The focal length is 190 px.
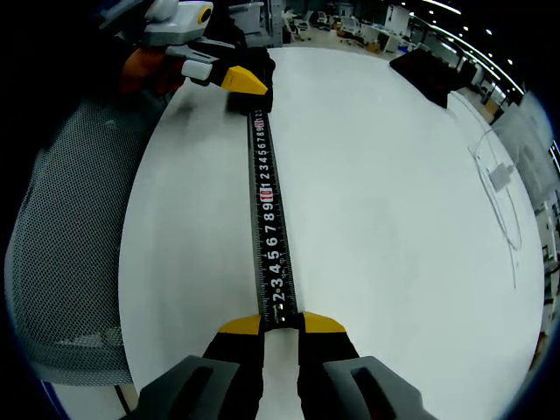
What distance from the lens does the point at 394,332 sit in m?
0.113

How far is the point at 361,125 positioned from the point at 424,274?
0.600 ft

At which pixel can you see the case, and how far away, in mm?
(262, 68), 175 mm

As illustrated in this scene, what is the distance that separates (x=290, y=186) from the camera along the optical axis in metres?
0.163

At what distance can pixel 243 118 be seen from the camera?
203 millimetres

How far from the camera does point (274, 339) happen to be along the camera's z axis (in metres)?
0.117

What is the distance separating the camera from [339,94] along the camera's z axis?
21.9 cm

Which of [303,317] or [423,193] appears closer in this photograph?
[303,317]

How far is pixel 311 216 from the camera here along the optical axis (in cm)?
15.2

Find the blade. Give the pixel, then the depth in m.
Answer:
(269, 227), 0.129 m

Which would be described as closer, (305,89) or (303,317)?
(303,317)

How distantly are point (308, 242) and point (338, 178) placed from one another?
0.069m

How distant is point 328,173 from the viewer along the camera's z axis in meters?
0.167

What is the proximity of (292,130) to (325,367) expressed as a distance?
208 millimetres

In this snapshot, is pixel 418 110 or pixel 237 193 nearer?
pixel 237 193

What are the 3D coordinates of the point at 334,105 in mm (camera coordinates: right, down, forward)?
(72, -158, 207)

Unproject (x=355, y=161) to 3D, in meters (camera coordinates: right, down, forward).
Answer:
(0.076, -0.062, 0.172)

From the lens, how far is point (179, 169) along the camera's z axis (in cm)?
17.8
